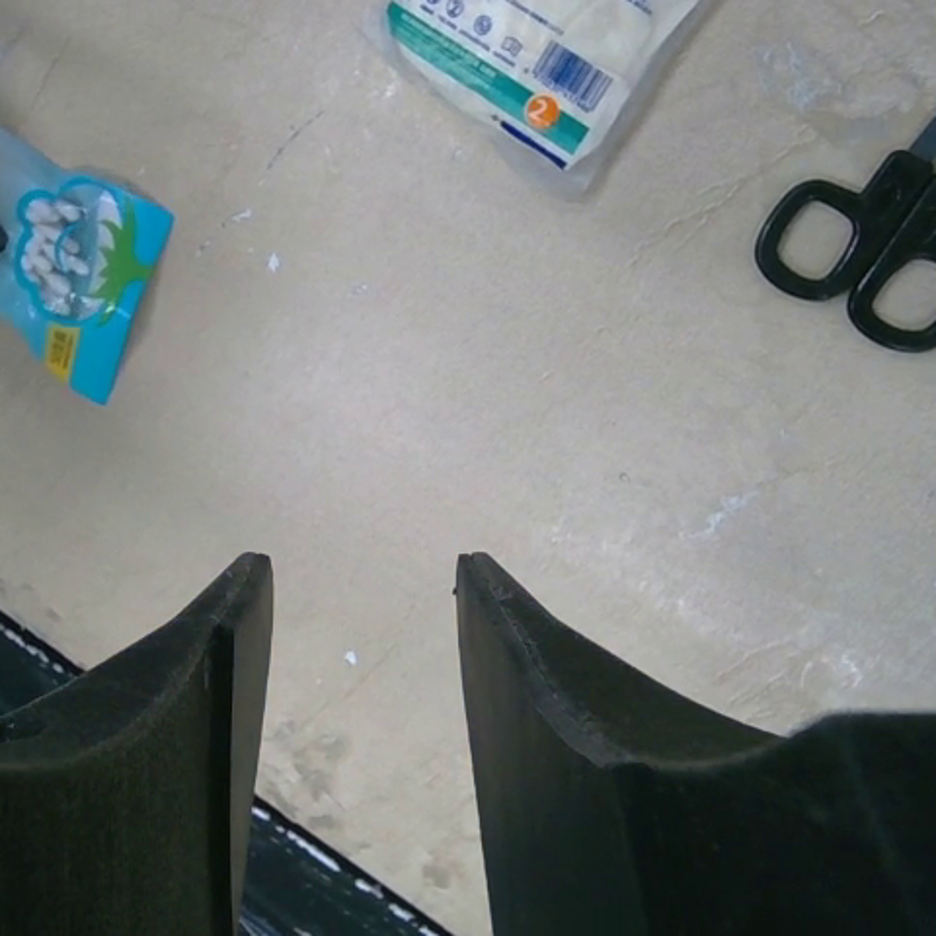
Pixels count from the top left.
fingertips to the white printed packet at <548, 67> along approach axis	7 in.
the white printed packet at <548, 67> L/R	Right.
